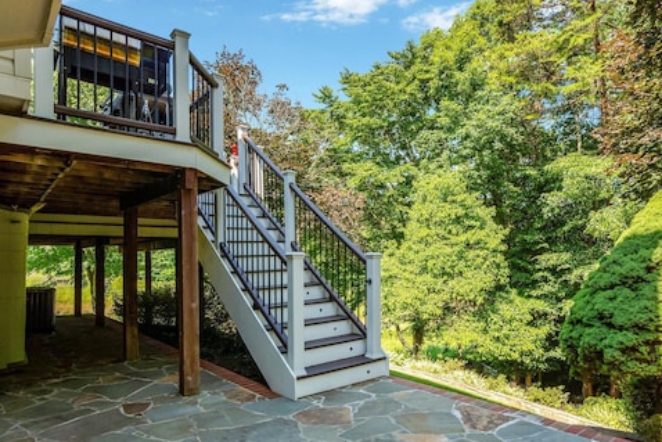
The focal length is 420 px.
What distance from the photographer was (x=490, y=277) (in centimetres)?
1091

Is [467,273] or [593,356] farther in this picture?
[467,273]

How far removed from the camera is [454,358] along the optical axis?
495 inches

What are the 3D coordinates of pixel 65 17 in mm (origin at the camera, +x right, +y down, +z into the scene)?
(-2301, -1764, 3945)

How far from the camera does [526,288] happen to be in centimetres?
1235

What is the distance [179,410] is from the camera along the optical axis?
3.92 metres

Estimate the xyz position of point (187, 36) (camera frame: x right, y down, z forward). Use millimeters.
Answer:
(-1415, -1825, 4421)

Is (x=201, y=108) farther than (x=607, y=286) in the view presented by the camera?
No

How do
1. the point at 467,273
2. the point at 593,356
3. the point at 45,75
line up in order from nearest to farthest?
the point at 45,75, the point at 593,356, the point at 467,273

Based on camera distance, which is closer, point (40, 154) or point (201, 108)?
point (40, 154)

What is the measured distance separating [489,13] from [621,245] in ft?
37.5

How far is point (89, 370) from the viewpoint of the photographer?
5.51 meters

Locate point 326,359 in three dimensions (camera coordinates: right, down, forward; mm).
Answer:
(-46, 1553, 4633)

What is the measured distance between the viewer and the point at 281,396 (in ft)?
13.9

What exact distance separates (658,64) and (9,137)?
878cm

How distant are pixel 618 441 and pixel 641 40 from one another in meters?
6.73

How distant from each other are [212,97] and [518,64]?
1150cm

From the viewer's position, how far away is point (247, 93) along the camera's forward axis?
1148 centimetres

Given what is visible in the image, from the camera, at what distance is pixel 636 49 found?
6.94m

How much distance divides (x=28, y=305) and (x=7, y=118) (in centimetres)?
695

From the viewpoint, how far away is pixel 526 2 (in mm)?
13817

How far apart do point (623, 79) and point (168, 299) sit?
10029 mm

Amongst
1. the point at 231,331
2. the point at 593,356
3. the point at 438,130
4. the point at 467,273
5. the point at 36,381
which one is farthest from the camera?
the point at 438,130
